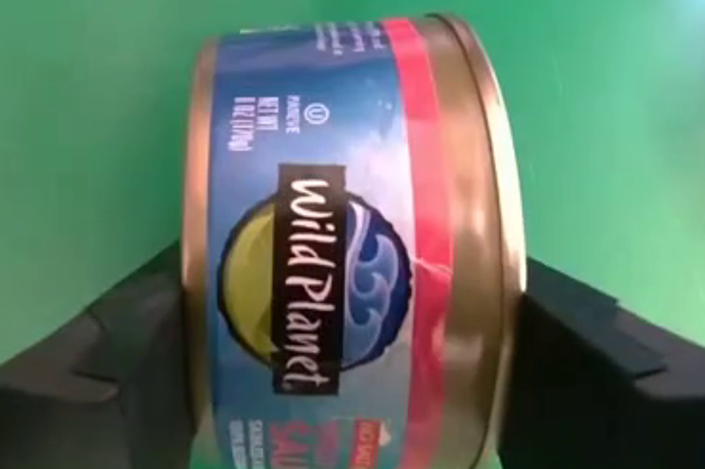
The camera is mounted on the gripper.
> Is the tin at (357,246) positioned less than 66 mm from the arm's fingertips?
Yes
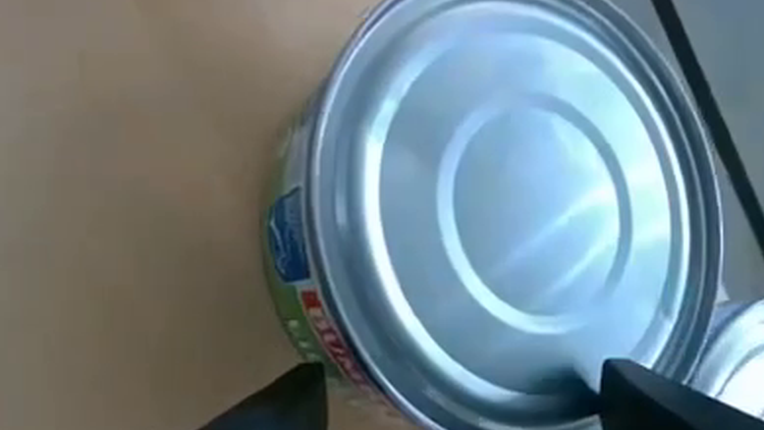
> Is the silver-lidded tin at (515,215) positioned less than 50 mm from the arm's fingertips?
Yes
